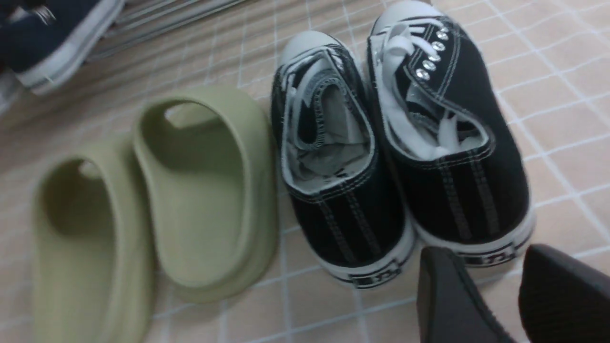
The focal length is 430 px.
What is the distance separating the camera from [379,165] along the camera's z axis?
22.4 cm

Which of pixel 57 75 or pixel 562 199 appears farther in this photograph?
pixel 57 75

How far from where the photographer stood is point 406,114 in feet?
0.77

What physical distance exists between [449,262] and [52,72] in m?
0.52

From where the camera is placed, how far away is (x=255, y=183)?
326 mm

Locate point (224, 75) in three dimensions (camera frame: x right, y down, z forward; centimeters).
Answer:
(-10.1, -12.6, 54.1)

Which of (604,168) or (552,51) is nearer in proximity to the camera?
(604,168)

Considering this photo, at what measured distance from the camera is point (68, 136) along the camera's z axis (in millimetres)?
608

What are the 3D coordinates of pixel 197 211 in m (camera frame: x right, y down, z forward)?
(-0.088, 0.030, 0.355)

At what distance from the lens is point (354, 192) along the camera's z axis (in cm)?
21.6

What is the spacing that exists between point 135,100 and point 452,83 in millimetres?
486

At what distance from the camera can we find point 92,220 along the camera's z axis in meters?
0.39

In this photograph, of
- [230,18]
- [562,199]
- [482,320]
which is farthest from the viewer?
[230,18]

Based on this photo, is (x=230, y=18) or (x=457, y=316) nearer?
(x=457, y=316)

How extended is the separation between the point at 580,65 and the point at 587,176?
4.36 inches

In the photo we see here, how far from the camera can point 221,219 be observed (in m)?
0.34

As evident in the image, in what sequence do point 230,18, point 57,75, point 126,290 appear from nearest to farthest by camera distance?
1. point 126,290
2. point 57,75
3. point 230,18

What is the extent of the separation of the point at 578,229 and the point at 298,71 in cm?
19.2

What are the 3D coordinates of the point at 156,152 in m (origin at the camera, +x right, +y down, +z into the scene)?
(-0.130, -0.020, 0.379)

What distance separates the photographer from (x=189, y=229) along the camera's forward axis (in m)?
0.34

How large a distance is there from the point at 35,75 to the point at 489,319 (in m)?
0.54

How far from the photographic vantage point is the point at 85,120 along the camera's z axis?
619 mm

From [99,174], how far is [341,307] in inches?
9.78
